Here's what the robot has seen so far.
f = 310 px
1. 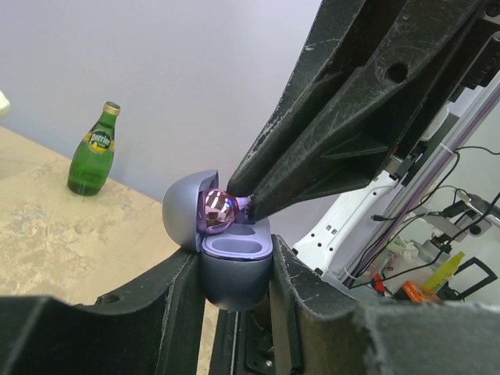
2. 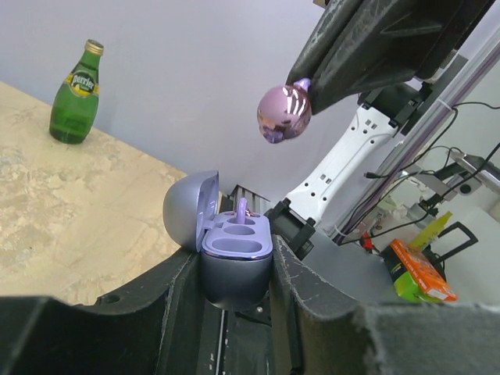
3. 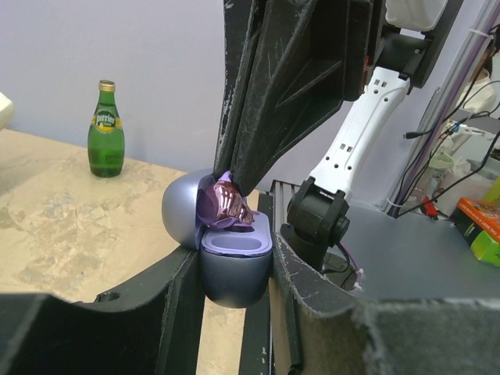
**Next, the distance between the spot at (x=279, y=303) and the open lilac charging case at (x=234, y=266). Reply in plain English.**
Approximately 20 millimetres.

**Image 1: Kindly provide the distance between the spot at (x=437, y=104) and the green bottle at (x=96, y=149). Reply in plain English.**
Around 560 millimetres, point to point.

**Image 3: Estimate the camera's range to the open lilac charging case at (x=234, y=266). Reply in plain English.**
Its depth is about 106 millimetres.

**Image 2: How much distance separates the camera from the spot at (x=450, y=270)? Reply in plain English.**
Somewhere near 2218 millimetres.

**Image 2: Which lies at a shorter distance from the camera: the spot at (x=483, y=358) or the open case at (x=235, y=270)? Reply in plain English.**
The spot at (x=483, y=358).

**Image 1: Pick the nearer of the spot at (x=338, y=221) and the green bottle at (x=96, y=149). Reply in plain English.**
The spot at (x=338, y=221).

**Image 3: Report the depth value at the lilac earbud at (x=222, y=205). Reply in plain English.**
The depth is 118 millimetres.

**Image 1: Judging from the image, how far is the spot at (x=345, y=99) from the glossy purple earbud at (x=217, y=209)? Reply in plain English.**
~67 millimetres

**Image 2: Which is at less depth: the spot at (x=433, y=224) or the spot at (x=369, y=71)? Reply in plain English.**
The spot at (x=369, y=71), it seems.

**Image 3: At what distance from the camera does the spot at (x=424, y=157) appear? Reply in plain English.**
It's 683 millimetres away.

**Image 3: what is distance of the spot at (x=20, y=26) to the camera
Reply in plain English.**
That's 648 millimetres.

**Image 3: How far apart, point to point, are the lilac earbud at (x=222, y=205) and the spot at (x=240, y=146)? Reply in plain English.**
About 24 millimetres.

